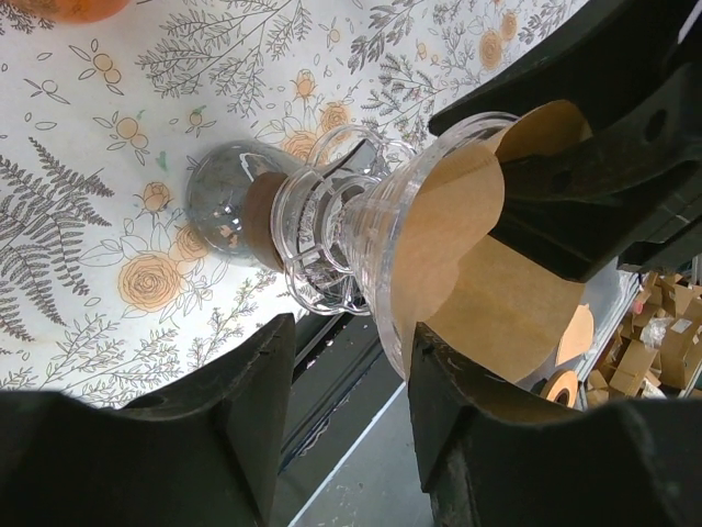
Depth-wise, which is further back, the carafe near column 225, row 203 or the coffee filter near column 472, row 264?
(A) the carafe
(B) the coffee filter
A
How far off is point column 153, row 509 from whoever took this picture?
(A) 8.1 cm
(B) 5.3 cm
B
Work out how far point column 453, row 310 is from the camera's viewpoint.
(A) 10.0 cm
(B) 16.4 cm
B
Camera-to-point column 352, row 382 range?
(A) 43.1 cm
(B) 407.5 cm
(C) 91.2 cm
(D) 192.8 cm
A
Along the camera's optical axis, how much farther is point column 406, row 153 than point column 520, row 355?
(A) 2.3 cm
(B) 23.5 cm
(C) 5.0 cm
(D) 10.9 cm
B
For point column 371, row 418 and point column 306, row 376, which is farther from the camera?
(A) point column 371, row 418
(B) point column 306, row 376
A
How long would a straight line from point column 153, row 509 to the carafe near column 225, row 203 be?
(A) 11.8 cm
(B) 24.8 cm
(C) 52.2 cm
(D) 109.6 cm
B
